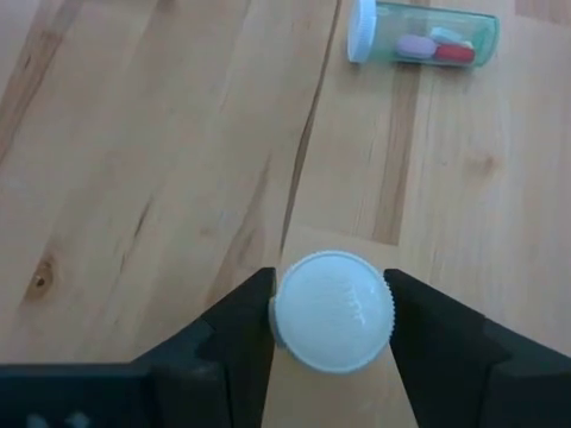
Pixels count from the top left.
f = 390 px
Q: Suppose the image is a map with north at the bottom. Is the small white-capped bottle at (x=333, y=312) north of the teal bottle at (x=424, y=33)?
A: yes
Q: To put the small white-capped bottle at (x=333, y=312) on the opposite side of the teal bottle at (x=424, y=33) in the camera's view, should it be moved left or right?
A: right
Q: Suppose a tracker confused the two and placed the teal bottle at (x=424, y=33) at the small white-capped bottle at (x=333, y=312)'s location. In the image, is its error toward the right or left?
A: left
Q: Pulling a blind down over this picture from the top, which disappears first: the teal bottle at (x=424, y=33) or the small white-capped bottle at (x=333, y=312)?
A: the teal bottle
Q: For a time-of-flight sensor at the lens, would the small white-capped bottle at (x=333, y=312) or the teal bottle at (x=424, y=33) return its echo earlier? Answer the small white-capped bottle at (x=333, y=312) or the teal bottle at (x=424, y=33).
A: the small white-capped bottle
